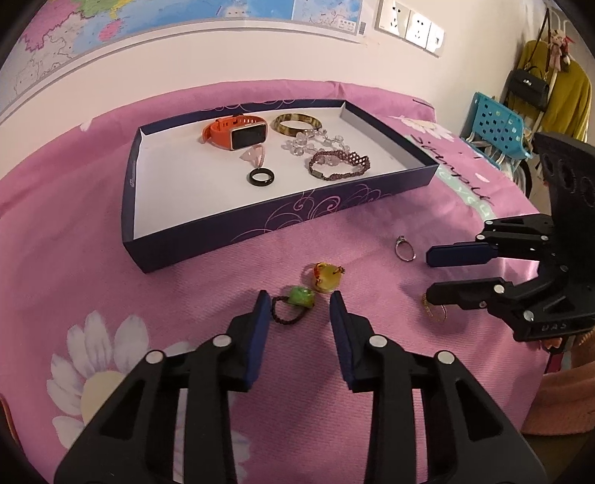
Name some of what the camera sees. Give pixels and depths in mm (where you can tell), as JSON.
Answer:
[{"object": "black ring", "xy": [261, 177]}, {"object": "orange watch", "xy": [238, 131], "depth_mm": 208}, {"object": "purple bracelet", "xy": [339, 165]}, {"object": "silver ring", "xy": [404, 248]}, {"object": "brown bangle", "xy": [296, 123]}, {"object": "dark blue tray", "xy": [335, 202], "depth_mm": 171}]

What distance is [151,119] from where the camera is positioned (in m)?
0.246

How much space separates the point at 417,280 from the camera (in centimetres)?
15.0

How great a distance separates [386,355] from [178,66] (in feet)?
1.281

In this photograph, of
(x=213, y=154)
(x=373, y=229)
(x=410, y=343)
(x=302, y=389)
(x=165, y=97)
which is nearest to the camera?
(x=302, y=389)

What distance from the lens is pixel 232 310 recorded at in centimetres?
12.2

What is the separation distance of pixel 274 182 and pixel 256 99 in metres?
0.211

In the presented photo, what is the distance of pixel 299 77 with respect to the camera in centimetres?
32.9

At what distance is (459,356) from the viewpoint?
113mm

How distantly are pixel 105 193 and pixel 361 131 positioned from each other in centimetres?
33.5

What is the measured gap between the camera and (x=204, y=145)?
0.729 feet

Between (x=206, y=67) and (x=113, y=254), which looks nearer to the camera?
(x=113, y=254)

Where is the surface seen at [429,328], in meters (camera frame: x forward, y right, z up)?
(0.126, 0.087, -0.058)

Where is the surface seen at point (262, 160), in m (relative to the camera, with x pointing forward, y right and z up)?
(0.206, -0.033, 0.077)

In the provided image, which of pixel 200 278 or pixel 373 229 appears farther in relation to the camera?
pixel 373 229

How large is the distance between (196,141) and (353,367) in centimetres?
26.0

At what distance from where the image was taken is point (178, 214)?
158 mm

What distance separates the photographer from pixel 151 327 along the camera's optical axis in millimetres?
106
